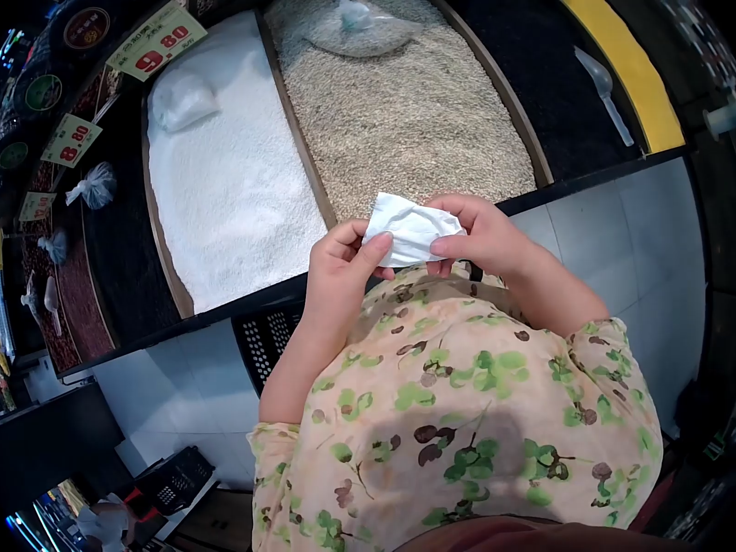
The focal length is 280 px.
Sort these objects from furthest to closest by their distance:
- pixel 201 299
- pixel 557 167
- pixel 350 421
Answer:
pixel 201 299
pixel 557 167
pixel 350 421

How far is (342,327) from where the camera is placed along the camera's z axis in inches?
10.45

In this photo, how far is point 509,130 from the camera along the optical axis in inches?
17.72

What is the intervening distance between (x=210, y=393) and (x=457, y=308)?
1910mm

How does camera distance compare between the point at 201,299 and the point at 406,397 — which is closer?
the point at 406,397

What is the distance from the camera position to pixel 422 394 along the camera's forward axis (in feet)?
0.739

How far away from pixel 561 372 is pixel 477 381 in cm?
8.1

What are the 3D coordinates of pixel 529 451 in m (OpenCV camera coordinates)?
(0.112, 0.122, 0.143)

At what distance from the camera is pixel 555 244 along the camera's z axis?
4.034 ft

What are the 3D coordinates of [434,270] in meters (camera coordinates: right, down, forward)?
(0.066, -0.006, 0.274)

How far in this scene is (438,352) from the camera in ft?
0.798

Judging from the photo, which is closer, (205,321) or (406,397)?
(406,397)

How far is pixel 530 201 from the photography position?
44.6 cm

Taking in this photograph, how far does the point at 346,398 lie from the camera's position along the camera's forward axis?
24.3 cm

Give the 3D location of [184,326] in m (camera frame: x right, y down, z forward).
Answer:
(-0.427, 0.121, 0.548)

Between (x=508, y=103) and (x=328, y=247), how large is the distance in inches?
18.43

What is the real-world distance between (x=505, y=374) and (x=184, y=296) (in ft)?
2.084

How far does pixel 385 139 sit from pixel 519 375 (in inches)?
16.84

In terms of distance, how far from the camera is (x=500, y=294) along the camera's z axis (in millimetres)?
375

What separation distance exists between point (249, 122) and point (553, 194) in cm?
60.3

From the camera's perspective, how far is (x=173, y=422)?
1.664 metres

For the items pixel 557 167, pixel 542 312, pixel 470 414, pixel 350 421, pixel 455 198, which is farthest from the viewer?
pixel 557 167
